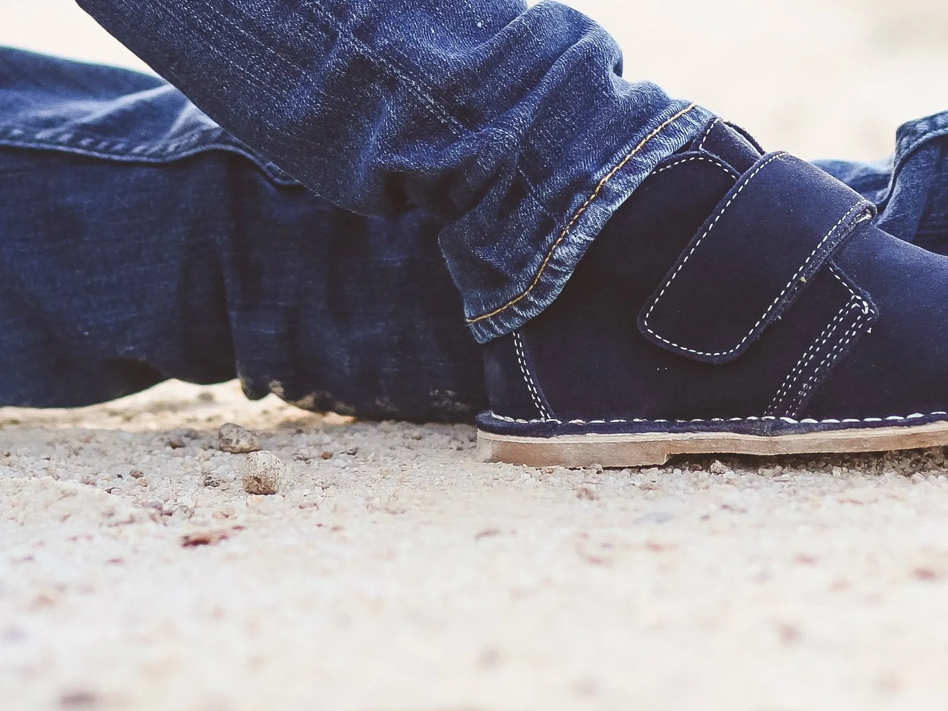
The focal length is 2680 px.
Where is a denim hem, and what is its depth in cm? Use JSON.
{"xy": [589, 221], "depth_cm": 75.1}
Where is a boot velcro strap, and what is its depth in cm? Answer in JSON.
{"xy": [752, 258], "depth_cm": 75.8}
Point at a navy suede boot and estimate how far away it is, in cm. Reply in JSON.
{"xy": [788, 328], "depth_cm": 76.3}
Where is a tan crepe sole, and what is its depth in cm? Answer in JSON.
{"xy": [803, 443], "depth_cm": 77.2}
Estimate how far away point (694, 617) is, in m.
0.67
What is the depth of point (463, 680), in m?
0.65
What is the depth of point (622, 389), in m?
0.78
